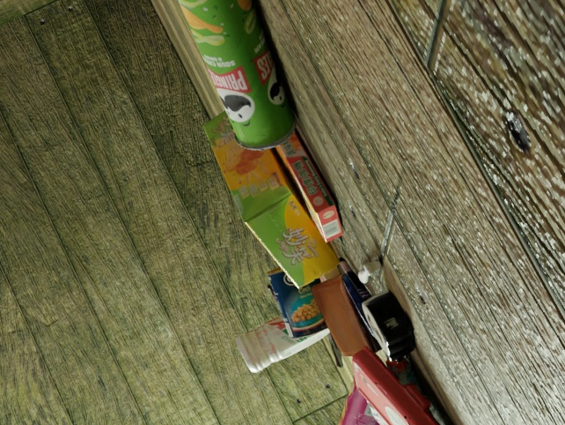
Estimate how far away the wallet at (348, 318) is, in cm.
116.9
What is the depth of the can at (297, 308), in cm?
123.8
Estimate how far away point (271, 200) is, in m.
1.027
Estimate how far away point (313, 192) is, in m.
0.950
